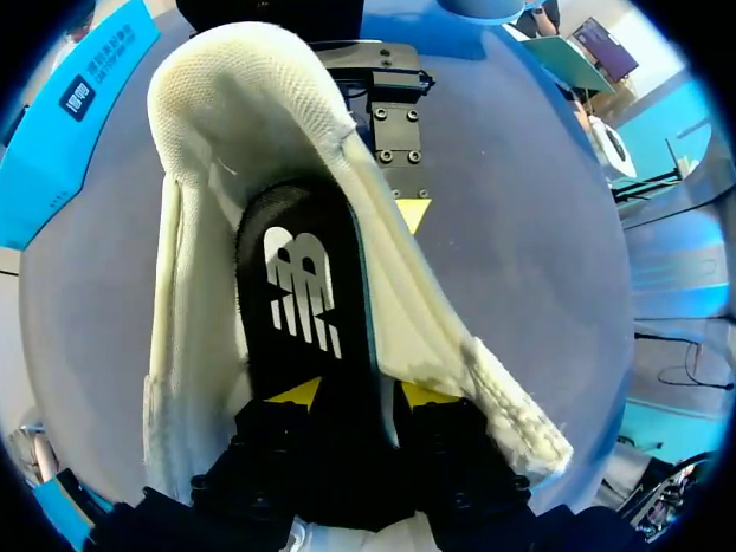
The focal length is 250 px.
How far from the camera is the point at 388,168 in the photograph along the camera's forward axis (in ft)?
0.30

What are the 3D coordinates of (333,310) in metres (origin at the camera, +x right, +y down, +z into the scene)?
(-0.015, 0.015, 0.107)

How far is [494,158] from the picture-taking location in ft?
0.56

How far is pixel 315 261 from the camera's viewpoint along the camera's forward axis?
108 millimetres

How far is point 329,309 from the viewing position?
10.7 centimetres

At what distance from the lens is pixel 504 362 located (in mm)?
151

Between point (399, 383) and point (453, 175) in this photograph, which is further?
point (453, 175)

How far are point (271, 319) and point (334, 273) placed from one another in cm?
3.6

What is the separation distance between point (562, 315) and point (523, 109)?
0.706 feet

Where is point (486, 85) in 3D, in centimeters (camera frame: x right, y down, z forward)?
(12.6, -20.2, 18.4)

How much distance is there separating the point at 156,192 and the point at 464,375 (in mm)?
227

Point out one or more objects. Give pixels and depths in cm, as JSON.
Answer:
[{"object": "black insole", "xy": [301, 290], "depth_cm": 10.8}]

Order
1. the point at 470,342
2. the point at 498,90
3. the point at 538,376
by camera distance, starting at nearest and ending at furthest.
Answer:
the point at 470,342
the point at 538,376
the point at 498,90

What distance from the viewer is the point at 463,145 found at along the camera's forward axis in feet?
0.55

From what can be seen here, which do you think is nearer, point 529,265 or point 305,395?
point 305,395

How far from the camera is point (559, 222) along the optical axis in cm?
17.2

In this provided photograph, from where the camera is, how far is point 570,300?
0.17 m

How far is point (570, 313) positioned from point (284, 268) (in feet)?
0.74
